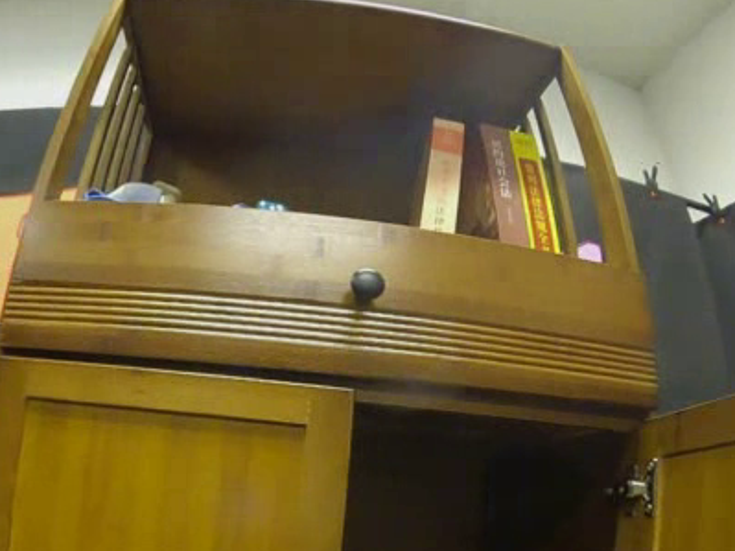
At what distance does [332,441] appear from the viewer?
1.383 ft

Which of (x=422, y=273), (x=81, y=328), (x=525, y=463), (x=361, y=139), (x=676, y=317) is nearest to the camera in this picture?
(x=81, y=328)

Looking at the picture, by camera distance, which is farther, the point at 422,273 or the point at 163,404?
the point at 422,273

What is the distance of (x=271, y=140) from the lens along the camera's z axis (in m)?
0.995

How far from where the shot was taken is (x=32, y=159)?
107.7 centimetres

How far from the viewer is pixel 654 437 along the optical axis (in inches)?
18.19

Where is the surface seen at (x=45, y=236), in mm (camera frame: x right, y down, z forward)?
(-269, -50, 453)

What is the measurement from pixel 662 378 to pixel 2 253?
1346mm

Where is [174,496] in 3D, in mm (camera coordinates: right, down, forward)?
(-136, 177, 374)

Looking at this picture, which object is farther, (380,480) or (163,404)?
(380,480)

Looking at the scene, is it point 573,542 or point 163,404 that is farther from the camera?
point 573,542

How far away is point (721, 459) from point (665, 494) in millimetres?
72

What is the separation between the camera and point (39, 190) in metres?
0.486

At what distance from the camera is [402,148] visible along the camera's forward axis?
39.76 inches

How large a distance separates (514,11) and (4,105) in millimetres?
2073

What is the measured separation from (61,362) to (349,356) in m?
0.222

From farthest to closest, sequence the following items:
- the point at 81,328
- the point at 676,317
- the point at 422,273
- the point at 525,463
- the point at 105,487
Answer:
1. the point at 676,317
2. the point at 525,463
3. the point at 422,273
4. the point at 81,328
5. the point at 105,487

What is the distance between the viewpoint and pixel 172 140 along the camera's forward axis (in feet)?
3.147

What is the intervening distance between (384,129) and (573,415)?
65.0 cm

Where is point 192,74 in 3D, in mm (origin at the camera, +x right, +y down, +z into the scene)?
(-243, -367, 846)

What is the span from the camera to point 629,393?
19.30 inches

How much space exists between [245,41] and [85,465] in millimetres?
700

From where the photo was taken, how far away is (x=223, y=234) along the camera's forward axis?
0.486 m
